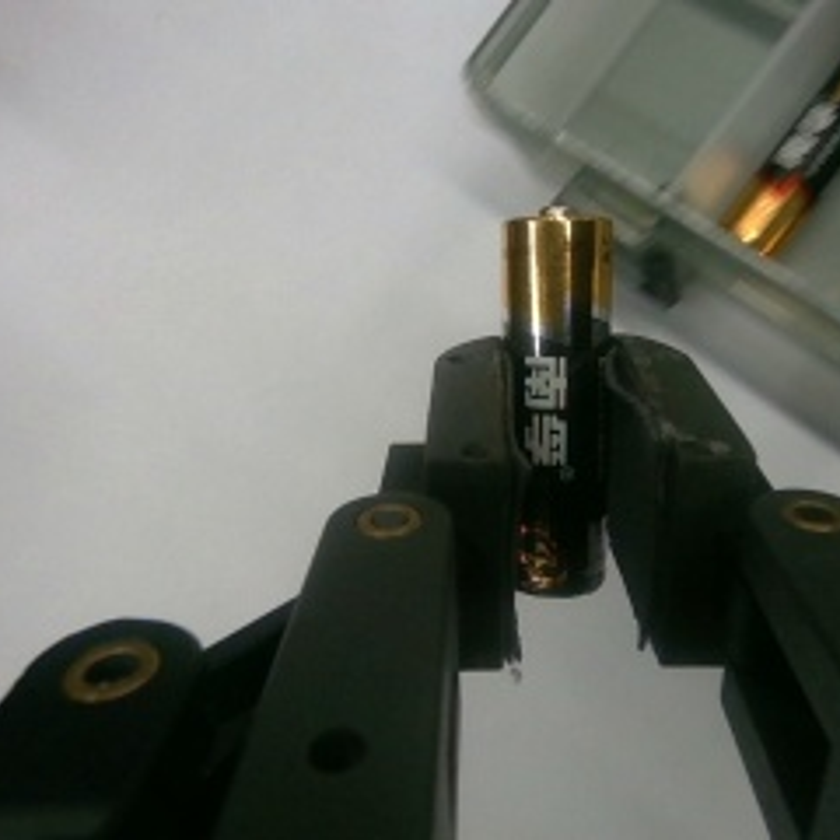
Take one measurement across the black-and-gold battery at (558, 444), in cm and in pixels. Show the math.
Real span ≈ 4.9 cm
Endpoints: (558, 208), (558, 593)
Apparent span = 593 - 208 = 385 px
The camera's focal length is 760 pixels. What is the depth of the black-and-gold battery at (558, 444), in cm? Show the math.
Depth = focal length · real span / apparent span = 760 · 4.9 / 385 = 9.7 cm
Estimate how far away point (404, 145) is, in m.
0.20
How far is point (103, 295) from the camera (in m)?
0.22
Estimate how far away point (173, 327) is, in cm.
21.1
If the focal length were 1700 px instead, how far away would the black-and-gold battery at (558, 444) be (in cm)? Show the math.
Depth = focal length · real span / apparent span = 1700 · 4.9 / 385 = 21.6 cm
